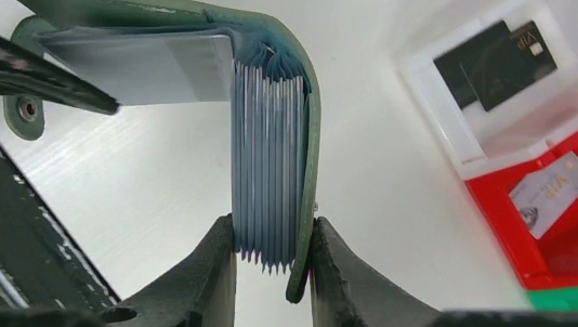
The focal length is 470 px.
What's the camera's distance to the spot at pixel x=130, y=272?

41.1 cm.

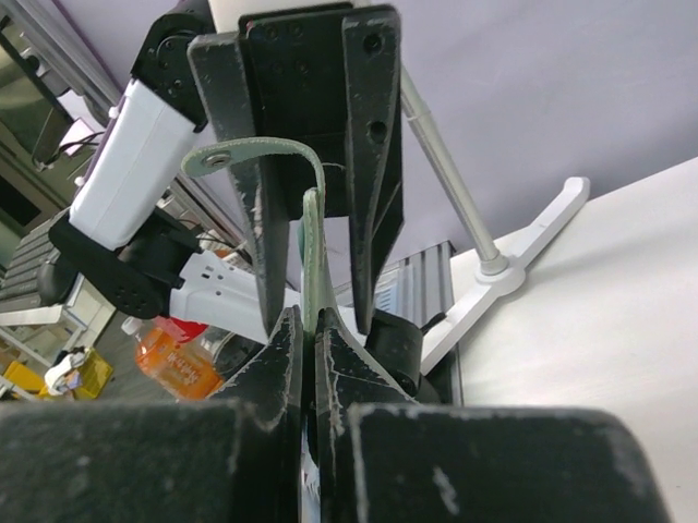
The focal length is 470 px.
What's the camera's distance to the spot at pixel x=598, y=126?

63.3 cm.

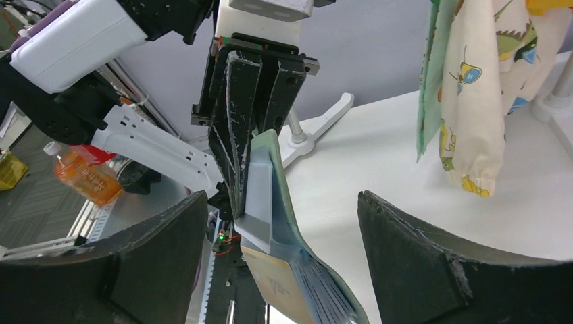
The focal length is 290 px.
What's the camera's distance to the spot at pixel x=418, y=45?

64.1 cm.

